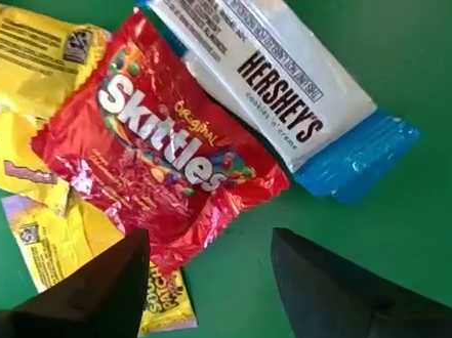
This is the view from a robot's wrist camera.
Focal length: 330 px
Q: 18 centimeters: is the red packet at (158, 158) wider than that? Yes or no?
A: no
Q: So how far away from us is the yellow packet at (19, 56) in this picture? Tell me briefly.
A: Looks like 13 centimeters.
Q: Tell me the distance between the red packet at (158, 158) and the yellow packet at (19, 56). Tell me briefly.
A: Close to 7 centimeters.
